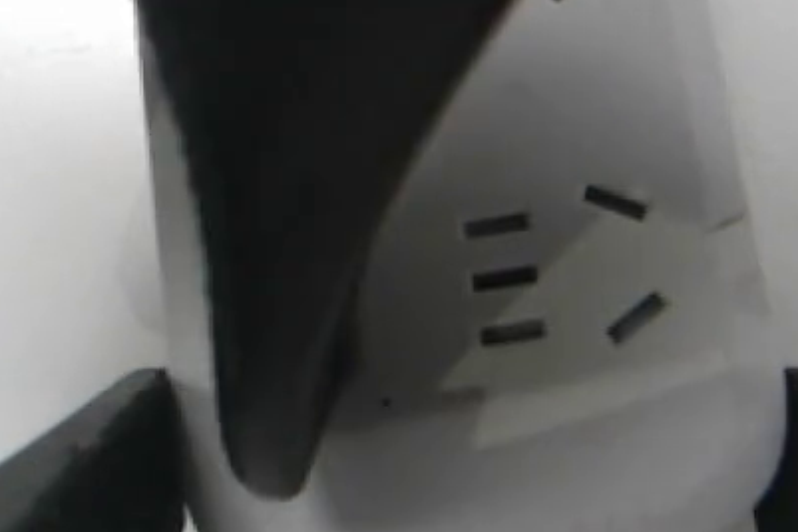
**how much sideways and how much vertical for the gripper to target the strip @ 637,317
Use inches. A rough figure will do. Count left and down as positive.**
(-1, -1)

